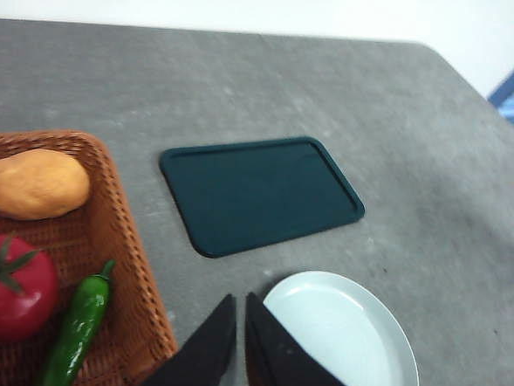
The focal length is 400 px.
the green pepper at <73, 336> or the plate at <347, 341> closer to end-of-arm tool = the green pepper
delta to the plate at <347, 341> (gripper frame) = right: 11.6 cm, down: 21.7 cm, forward: 25.3 cm
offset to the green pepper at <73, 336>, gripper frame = left: 13.5 cm, down: 13.6 cm, forward: 15.8 cm
